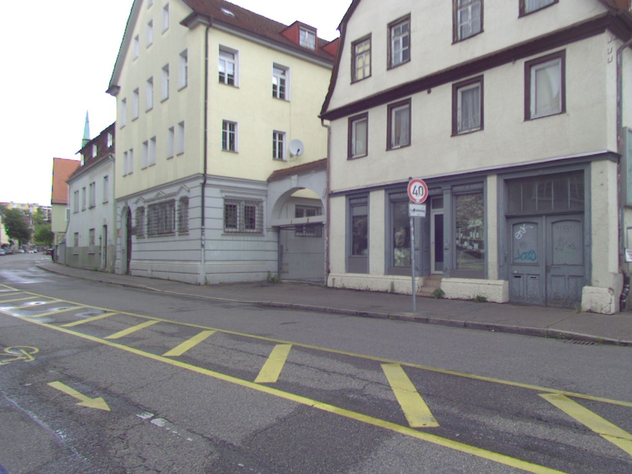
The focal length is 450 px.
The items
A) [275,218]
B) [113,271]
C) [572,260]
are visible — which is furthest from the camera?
[113,271]

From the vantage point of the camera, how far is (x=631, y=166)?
1054 cm

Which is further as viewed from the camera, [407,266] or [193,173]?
[193,173]

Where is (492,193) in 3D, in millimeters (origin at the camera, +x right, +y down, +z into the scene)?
(4940, -1170, 12339)

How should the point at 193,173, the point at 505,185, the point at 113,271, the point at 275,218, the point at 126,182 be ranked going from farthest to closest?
1. the point at 113,271
2. the point at 126,182
3. the point at 275,218
4. the point at 193,173
5. the point at 505,185

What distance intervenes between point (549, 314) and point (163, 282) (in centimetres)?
1693

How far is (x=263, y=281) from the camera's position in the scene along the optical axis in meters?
21.0

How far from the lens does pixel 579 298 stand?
10.7 metres

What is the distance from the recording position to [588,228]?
34.0ft

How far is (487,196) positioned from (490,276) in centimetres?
218

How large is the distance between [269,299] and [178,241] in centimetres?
838

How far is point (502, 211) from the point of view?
39.7ft

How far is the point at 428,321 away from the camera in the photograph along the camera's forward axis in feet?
32.8

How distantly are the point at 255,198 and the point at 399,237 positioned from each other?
816 cm

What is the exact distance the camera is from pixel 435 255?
14546mm

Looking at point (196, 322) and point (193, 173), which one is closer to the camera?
point (196, 322)

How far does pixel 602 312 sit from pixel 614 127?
167 inches

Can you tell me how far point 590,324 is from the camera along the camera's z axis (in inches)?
341

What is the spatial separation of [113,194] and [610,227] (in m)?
27.5

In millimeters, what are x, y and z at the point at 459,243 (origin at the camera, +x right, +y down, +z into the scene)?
(4339, 182, 13417)

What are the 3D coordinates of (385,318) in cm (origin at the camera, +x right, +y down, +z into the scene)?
(167, 189, 1074)

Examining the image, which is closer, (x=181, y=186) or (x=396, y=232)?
(x=396, y=232)

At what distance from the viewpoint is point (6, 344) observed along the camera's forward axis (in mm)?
7638
